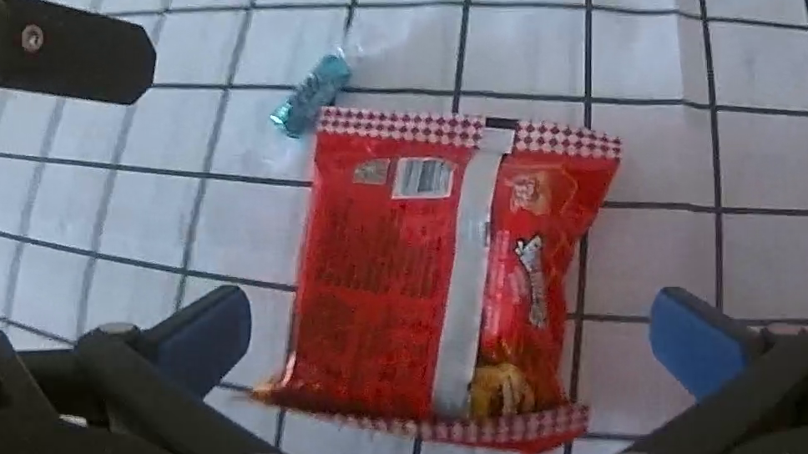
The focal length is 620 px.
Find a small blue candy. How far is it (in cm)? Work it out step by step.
Pixel: (297, 116)
Edge pixels: (283, 131), (346, 61)
Span in the image = sqrt((346 - 283)^2 + (131 - 61)^2) = 94 px
Physical span ≈ 3.5 cm
Depth = focal length * physical span / span in the image = 620 * 3.5 / 94 = 23.1 cm
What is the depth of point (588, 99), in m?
0.22
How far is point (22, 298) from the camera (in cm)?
21.8
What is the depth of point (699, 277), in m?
0.19
